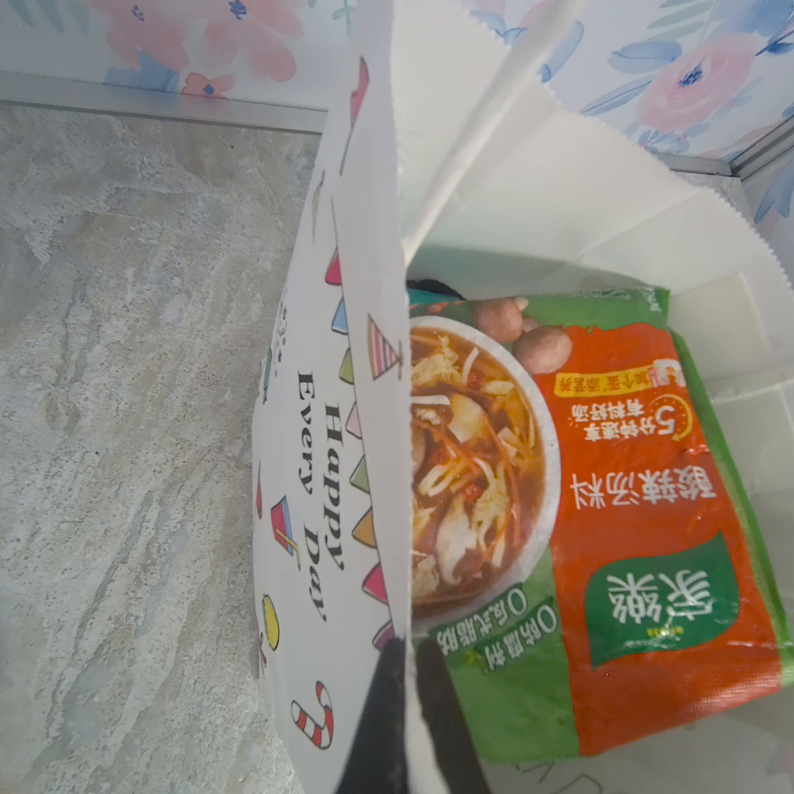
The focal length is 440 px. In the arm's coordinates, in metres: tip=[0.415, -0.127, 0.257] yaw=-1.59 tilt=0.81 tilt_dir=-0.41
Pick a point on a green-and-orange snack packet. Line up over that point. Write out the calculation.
Green-and-orange snack packet: pixel (638, 523)
Going straight down, the gripper lands at: (286, 575)
Error right in the picture ≈ 0.081 m
Error up in the picture ≈ 0.027 m
Picture right, in the arm's axes = (cos(yaw), sin(yaw)) = (cos(-1.59), sin(-1.59)) = (-0.019, -1.000)
Picture up, in the arm's axes = (-sin(yaw), cos(yaw)) = (1.000, -0.019)
Move = error right · picture right + error up · picture up = 0.081 · (-0.019, -1.000) + 0.027 · (1.000, -0.019) = (0.025, -0.082) m
New position = tip + move = (0.415, -0.127) + (0.025, -0.082) = (0.440, -0.209) m
Length of the move = √(0.025² + (-0.082)²) = 0.086 m
Lined up already (within 0.02 m)? 0.086 ≥ 0.02, so no
